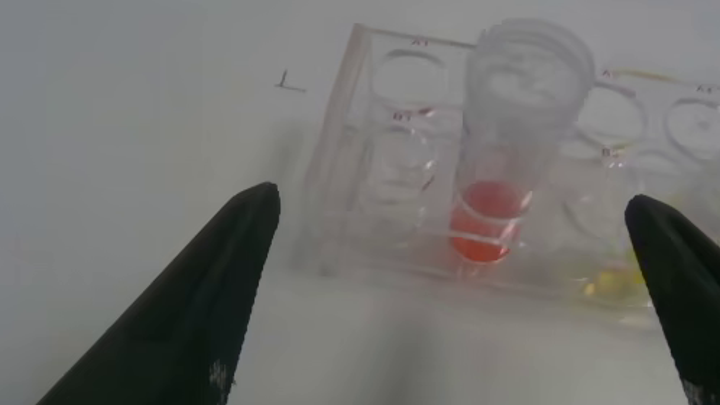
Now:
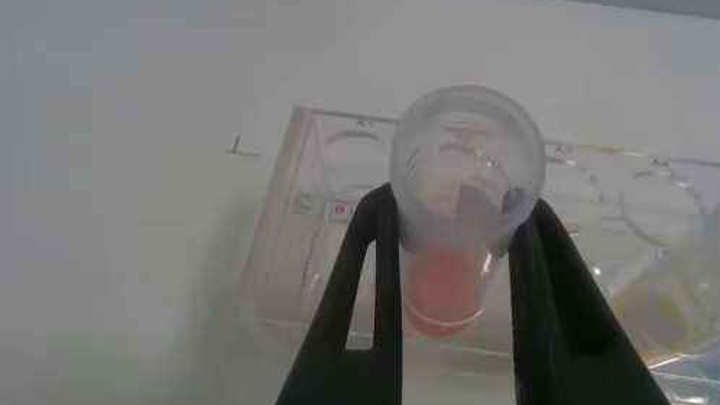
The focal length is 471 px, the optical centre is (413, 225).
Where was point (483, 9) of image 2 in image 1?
out of view
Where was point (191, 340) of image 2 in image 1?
hidden
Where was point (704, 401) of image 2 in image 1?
out of view
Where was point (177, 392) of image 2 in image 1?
hidden
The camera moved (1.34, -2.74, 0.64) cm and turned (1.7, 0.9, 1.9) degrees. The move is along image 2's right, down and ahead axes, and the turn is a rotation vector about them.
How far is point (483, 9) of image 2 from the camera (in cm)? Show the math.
Same point in image 1: out of view, so can't triangulate
Depth ≈ 31.2 cm
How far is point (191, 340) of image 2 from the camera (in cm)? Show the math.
Same point in image 1: hidden, so can't triangulate
Depth ≈ 20.9 cm
